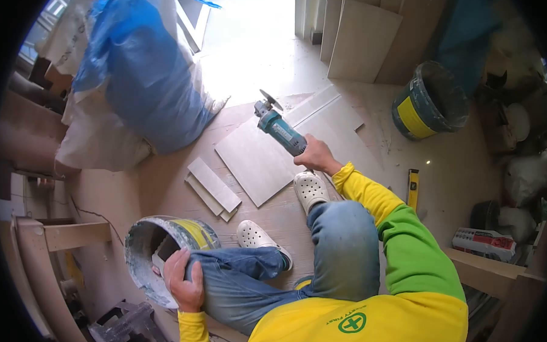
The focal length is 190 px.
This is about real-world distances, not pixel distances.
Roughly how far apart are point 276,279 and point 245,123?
0.702 metres

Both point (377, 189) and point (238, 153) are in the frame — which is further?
point (238, 153)

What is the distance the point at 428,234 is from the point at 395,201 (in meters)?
0.114

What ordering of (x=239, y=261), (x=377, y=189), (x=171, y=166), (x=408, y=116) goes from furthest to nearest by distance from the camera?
(x=171, y=166) > (x=408, y=116) > (x=239, y=261) > (x=377, y=189)

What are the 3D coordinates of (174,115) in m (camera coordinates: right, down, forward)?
(-0.373, -0.207, 0.613)

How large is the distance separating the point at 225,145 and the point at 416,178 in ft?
2.974

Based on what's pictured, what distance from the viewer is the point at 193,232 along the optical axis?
1.917 feet

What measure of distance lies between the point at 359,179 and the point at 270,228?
1.507ft

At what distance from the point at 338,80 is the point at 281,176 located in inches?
21.89

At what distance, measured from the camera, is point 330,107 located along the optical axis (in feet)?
2.587

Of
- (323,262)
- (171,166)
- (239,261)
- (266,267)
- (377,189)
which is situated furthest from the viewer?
(171,166)

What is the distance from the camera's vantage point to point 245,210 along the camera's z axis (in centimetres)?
77.1

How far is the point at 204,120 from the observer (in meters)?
0.793

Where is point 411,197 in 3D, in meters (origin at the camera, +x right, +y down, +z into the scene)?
(0.644, 0.121, 0.701)

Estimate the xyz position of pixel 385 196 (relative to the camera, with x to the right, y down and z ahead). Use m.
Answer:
(0.237, 0.055, 0.345)

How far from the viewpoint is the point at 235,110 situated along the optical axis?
2.726ft

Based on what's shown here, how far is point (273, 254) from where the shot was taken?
0.593m

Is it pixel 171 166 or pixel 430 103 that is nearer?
pixel 430 103

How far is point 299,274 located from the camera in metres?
0.731

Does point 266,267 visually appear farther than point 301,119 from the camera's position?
No

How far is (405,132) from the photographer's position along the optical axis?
0.727m

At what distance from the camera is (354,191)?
15.93 inches

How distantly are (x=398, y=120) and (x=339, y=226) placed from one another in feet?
2.428
